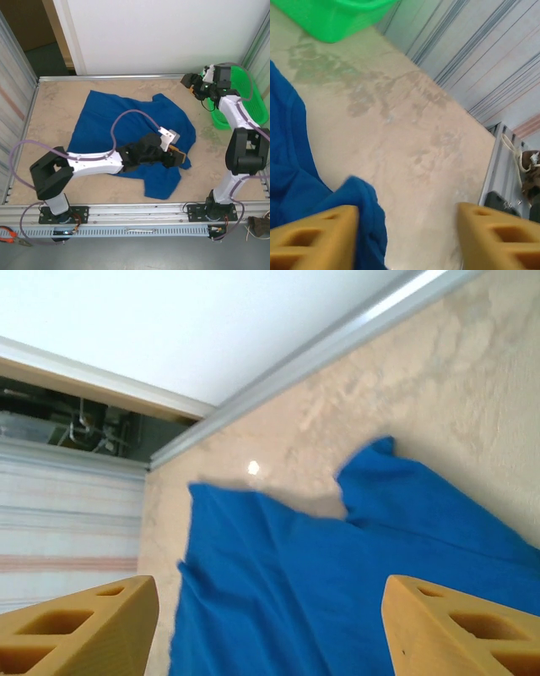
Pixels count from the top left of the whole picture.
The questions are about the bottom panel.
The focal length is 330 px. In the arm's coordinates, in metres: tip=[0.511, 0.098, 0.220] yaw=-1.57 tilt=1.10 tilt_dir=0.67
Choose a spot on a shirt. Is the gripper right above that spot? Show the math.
Shirt: pixel (337, 558)
Where the gripper would land: (509, 584)
Gap right in the image ≈ -0.140 m
Gap up in the image ≈ 0.021 m
Image right, in the arm's axes = (cos(yaw), sin(yaw)) = (cos(-1.57), sin(-1.57)) = (0.001, -1.000)
Image up, in the arm's axes = (-sin(yaw), cos(yaw)) = (1.000, 0.001)
Move = gap right × image right + gap up × image up = -0.140 × (0.001, -1.000) + 0.021 × (1.000, 0.001) = (0.021, 0.140) m
New position = tip + move = (0.511, 0.098) + (0.021, 0.140) = (0.532, 0.238) m
Length of the move = √(0.021² + 0.140²) = 0.142 m
Lined up (within 0.02 m)? 0.142 ≥ 0.02, so no
